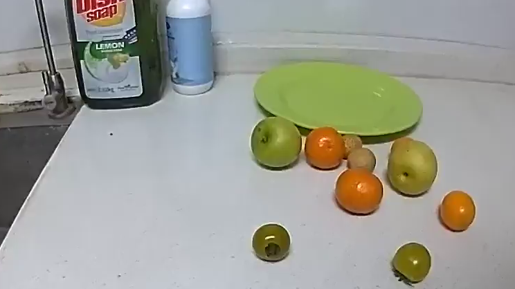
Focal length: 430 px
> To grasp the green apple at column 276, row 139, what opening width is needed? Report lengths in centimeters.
About 4.9 cm
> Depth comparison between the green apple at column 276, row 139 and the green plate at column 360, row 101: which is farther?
The green plate
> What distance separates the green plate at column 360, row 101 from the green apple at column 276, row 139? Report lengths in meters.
About 0.204 m
